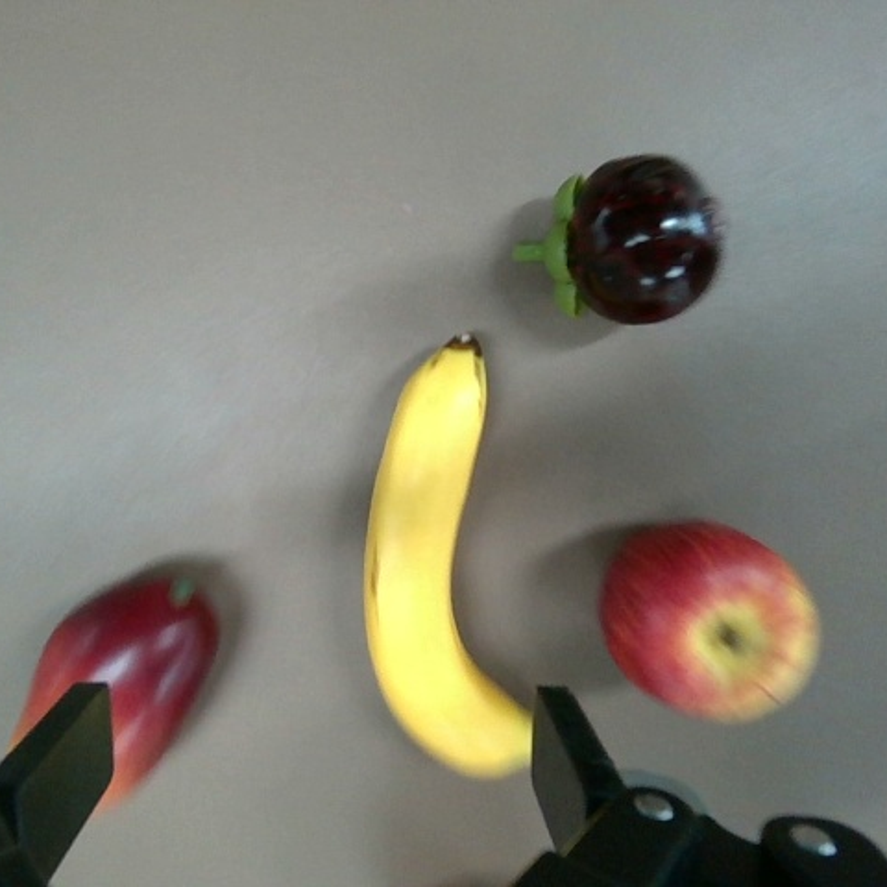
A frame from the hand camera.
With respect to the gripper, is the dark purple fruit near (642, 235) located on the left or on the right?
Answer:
Right, I think.
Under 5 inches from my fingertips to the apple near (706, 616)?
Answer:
No.
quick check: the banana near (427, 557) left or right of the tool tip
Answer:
Pretty sure it's right.
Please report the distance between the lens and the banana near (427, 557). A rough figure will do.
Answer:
It's roughly 11 inches from the lens.
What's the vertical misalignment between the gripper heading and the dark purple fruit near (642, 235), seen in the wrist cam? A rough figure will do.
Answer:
Go 5 inches up.
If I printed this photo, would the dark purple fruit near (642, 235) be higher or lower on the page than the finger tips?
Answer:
The dark purple fruit near (642, 235) is higher in the photo.
